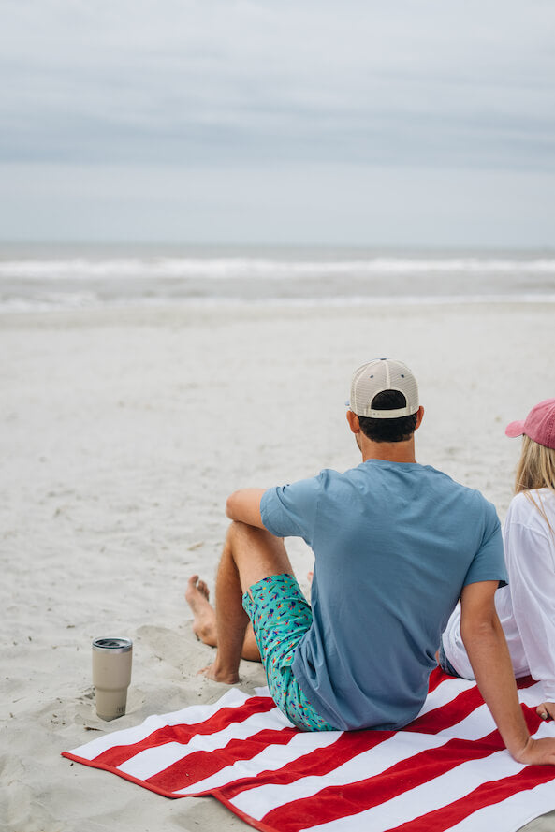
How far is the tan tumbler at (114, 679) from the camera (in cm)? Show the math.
Edge pixels: (112, 638), (112, 720)
Actual span ~ 26.9 cm
Span in the image = 720 - 638 = 82 px
Focal length ~ 810 px
Depth = focal length * actual span / span in the image = 810 * 26.9 / 82 = 265.7 cm
